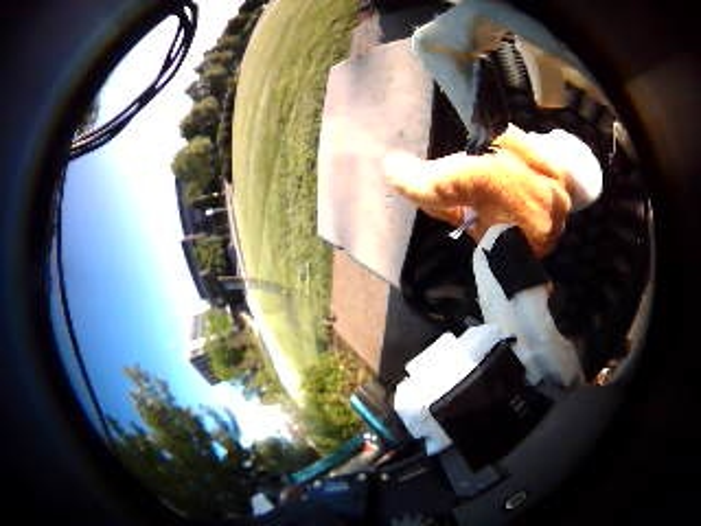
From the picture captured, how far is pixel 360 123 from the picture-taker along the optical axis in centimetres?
32.8

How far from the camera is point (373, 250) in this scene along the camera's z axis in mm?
429

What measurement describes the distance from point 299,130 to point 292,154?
0.310 m

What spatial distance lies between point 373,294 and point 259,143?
351.9cm

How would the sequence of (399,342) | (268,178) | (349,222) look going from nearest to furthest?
1. (349,222)
2. (399,342)
3. (268,178)

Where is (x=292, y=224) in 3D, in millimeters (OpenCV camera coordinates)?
(-772, -460, 2177)

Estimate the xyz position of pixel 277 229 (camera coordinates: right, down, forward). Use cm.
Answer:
(-127.7, -52.1, 278.7)

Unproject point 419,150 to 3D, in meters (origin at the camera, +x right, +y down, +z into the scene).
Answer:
(0.128, -0.198, 0.255)

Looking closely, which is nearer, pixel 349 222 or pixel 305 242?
pixel 349 222

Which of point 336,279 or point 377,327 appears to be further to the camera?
point 336,279

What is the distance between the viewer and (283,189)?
6.981 feet

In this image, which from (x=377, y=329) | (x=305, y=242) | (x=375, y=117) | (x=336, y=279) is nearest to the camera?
(x=375, y=117)

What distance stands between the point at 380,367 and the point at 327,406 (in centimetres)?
76.5

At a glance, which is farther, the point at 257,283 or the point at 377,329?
the point at 257,283

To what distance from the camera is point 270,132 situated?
2108 millimetres

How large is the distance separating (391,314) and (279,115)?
9.230ft

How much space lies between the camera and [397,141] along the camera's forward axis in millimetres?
280

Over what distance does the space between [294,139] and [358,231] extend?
71.99 inches

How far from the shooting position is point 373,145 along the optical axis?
1.068 ft

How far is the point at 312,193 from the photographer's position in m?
1.563

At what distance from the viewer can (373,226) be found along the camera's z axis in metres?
0.404

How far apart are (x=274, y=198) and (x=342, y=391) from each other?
292.1cm

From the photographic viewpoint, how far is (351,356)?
1933mm
